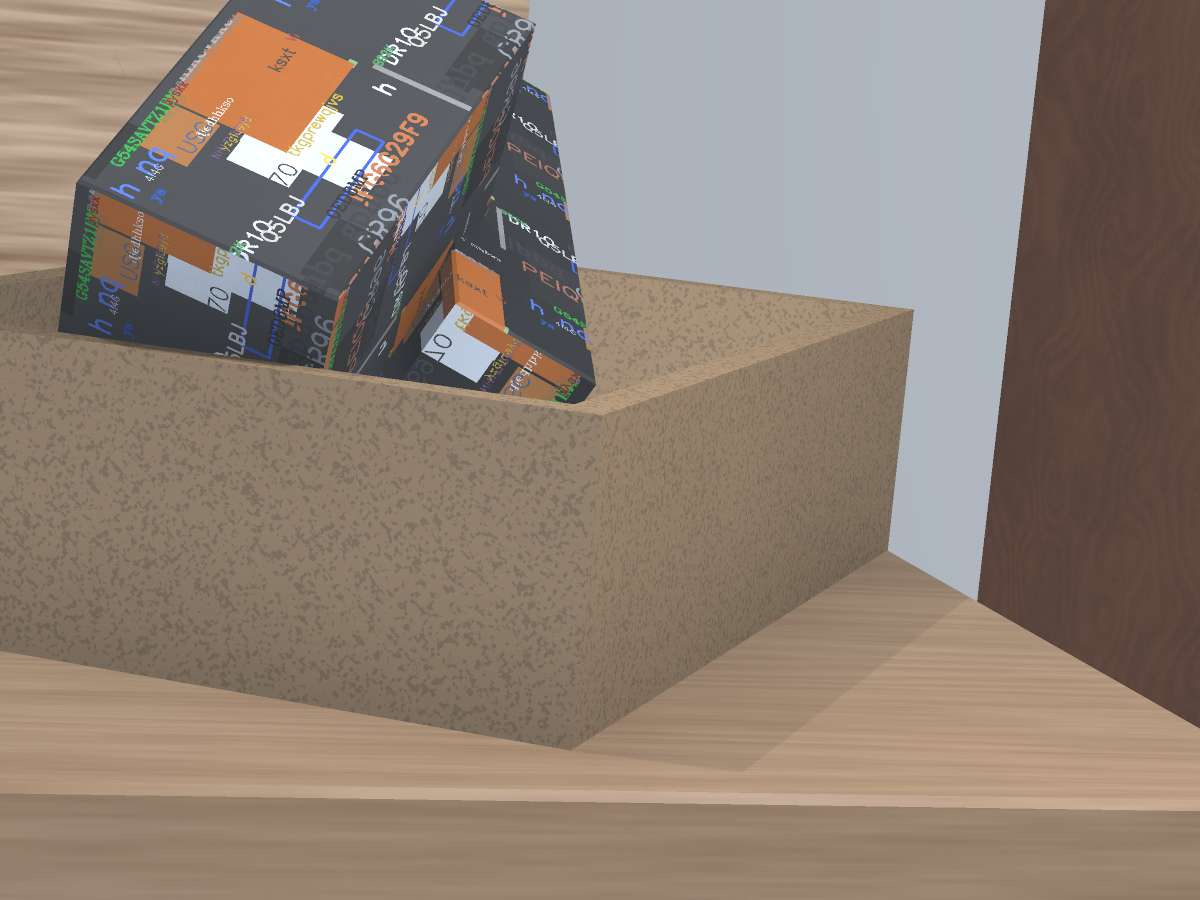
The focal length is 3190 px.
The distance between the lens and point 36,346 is 0.73 meters.
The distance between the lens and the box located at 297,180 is 0.73 meters.
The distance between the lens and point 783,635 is 0.84 meters.
